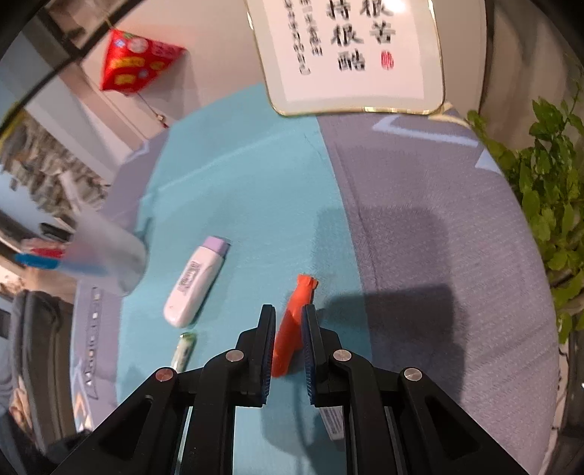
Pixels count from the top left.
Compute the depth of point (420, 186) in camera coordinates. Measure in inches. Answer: Close to 6.1 in.
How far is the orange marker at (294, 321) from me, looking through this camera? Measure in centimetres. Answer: It's about 12.9 cm away.
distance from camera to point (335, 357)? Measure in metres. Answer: It's roughly 0.075 m from the lens.
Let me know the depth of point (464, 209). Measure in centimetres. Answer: The camera is 13.5 cm from point (464, 209).
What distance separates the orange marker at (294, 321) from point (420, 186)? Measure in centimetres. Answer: They're about 13.4 cm apart.
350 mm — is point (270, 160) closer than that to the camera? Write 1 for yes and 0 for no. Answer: 1
